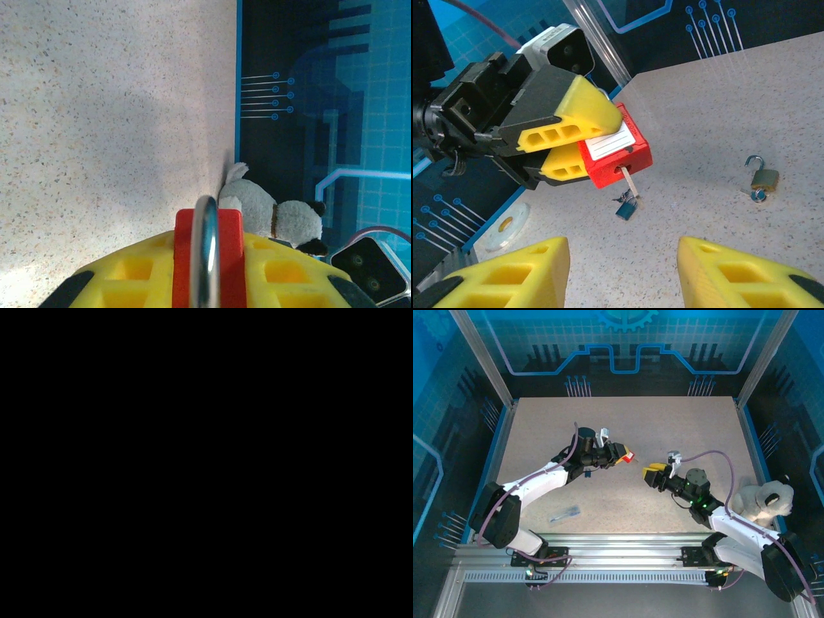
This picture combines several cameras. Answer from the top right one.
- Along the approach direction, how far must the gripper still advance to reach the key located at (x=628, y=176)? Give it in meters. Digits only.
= 0.058
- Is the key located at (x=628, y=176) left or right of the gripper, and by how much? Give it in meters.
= 0.004 right
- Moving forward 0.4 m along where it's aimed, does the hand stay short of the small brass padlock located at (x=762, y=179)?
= no
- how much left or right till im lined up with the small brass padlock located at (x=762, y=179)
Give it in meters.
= 0.165 right
